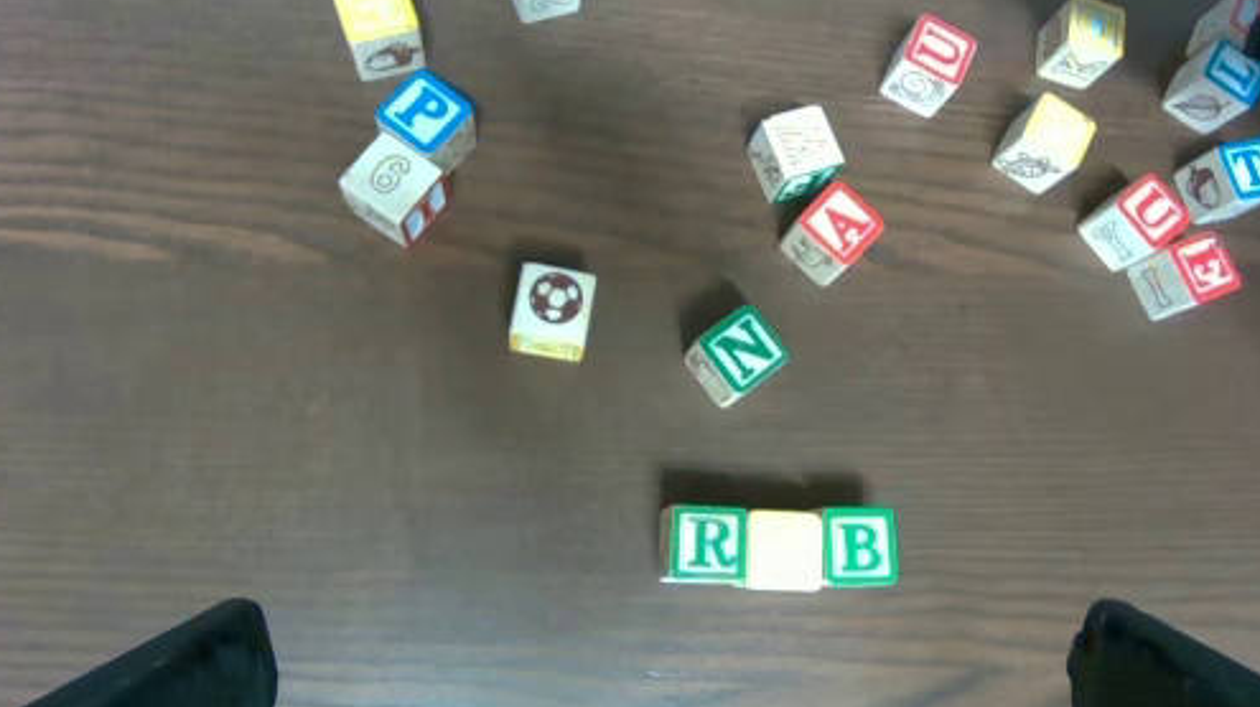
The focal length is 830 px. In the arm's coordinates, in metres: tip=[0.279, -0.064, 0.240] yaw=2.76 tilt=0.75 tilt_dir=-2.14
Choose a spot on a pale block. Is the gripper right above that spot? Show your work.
Pale block: pixel (1052, 128)
Where the gripper would land: (550, 606)
Gap right in the picture ~ 0.222 m
Gap up in the picture ~ 0.217 m
Picture right, in the arm's axes = (cos(yaw), sin(yaw)) = (cos(2.76), sin(2.76)) = (-0.928, 0.372)
Picture up, in the arm's axes = (-sin(yaw), cos(yaw)) = (-0.372, -0.928)
Move = gap right * picture right + gap up * picture up = 0.222 * (-0.928, 0.372) + 0.217 * (-0.372, -0.928) = (-0.287, -0.119) m
Target = tip + move = (0.279, -0.064) + (-0.287, -0.119) = (-0.008, -0.183) m
Distance to move = sqrt((-0.287)**2 + (-0.119)**2) = 0.311 m
Lined up (within 0.02 m)? 0.311 >= 0.02, so no
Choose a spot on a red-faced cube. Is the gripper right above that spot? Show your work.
Red-faced cube: pixel (932, 59)
Where the gripper would land: (550, 606)
Gap right in the picture ~ 0.164 m
Gap up in the picture ~ 0.248 m
Picture right, in the arm's axes = (cos(yaw), sin(yaw)) = (cos(2.76), sin(2.76)) = (-0.928, 0.372)
Picture up, in the arm's axes = (-sin(yaw), cos(yaw)) = (-0.372, -0.928)
Move = gap right * picture right + gap up * picture up = 0.164 * (-0.928, 0.372) + 0.248 * (-0.372, -0.928) = (-0.244, -0.169) m
Target = tip + move = (0.279, -0.064) + (-0.244, -0.169) = (0.035, -0.233) m
Distance to move = sqrt((-0.244)**2 + (-0.169)**2) = 0.297 m
Lined up (within 0.02 m)? 0.297 >= 0.02, so no
